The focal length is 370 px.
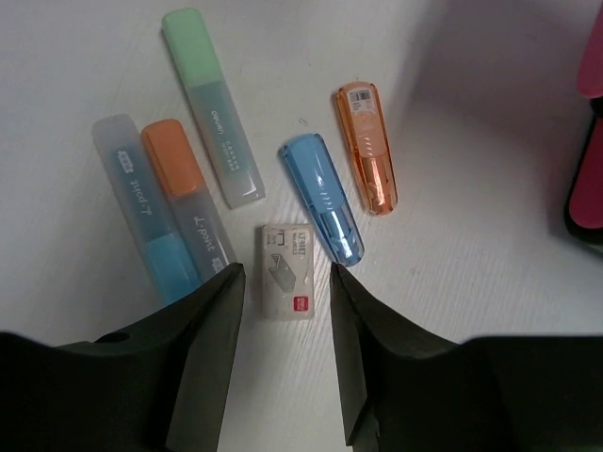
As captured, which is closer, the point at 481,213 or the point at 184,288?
the point at 184,288

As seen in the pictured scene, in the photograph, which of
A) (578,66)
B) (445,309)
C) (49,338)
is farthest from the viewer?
(578,66)

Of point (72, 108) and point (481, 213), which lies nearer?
point (72, 108)

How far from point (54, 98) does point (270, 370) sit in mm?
204

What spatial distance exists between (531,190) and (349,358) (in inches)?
9.58

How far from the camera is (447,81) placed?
25.9cm

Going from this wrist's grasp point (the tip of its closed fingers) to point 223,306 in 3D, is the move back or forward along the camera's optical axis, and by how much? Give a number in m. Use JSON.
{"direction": "back", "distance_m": 0.038}

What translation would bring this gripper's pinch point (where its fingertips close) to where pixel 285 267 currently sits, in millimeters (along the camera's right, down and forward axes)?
(-3, 5, 69)

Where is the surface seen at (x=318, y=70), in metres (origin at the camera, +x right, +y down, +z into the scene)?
(0.011, -0.106, 0.241)

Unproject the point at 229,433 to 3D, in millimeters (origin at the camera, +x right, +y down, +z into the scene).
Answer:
(-43, 121, 219)

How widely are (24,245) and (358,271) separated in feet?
0.641

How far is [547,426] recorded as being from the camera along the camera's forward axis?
29 millimetres

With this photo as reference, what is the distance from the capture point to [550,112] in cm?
27.5

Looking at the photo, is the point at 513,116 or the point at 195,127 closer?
the point at 195,127

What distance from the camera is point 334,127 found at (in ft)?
0.789

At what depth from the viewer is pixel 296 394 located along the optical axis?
0.748ft

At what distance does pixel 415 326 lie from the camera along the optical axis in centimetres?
8.6

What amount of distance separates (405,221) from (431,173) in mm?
39

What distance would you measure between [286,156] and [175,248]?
8.5 centimetres

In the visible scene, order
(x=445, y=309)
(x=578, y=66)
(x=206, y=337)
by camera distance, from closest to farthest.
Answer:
(x=206, y=337)
(x=445, y=309)
(x=578, y=66)

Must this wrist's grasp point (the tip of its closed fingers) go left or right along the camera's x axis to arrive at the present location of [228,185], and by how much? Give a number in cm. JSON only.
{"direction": "left", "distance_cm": 3.7}

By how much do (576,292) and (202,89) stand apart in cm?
29.8

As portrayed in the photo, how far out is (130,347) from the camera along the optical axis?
0.067m

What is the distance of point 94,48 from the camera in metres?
0.215

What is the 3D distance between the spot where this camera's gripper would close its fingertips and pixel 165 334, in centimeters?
7.5

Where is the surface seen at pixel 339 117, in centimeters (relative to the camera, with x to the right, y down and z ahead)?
(2.5, -7.5, 24.1)

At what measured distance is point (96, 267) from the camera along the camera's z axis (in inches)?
8.23
